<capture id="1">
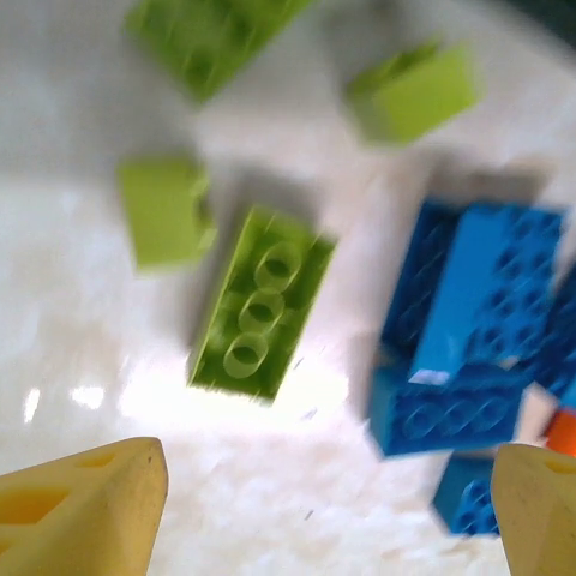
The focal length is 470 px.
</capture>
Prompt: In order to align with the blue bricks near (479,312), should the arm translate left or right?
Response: Right

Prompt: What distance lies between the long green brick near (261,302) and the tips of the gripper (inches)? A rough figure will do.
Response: Roughly 3 in

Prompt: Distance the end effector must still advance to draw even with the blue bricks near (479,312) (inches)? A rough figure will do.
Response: Roughly 4 in

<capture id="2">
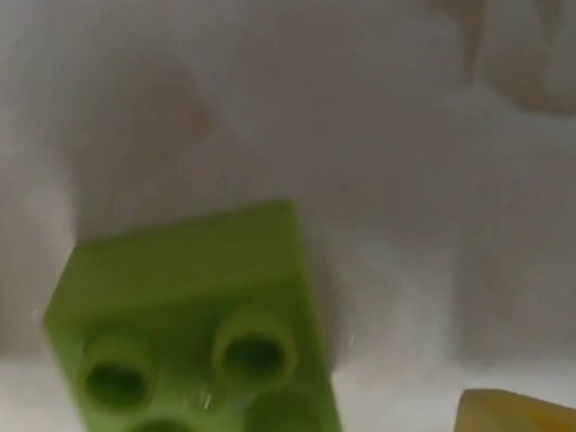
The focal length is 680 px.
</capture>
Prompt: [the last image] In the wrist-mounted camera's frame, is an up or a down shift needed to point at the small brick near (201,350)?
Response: Up

